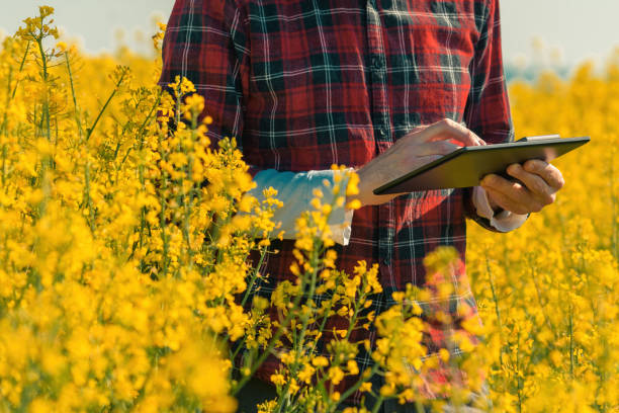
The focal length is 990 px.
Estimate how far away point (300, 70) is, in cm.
124.0
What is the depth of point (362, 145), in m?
1.219
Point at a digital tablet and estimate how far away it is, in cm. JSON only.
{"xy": [479, 164], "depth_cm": 108.3}
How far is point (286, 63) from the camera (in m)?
1.239
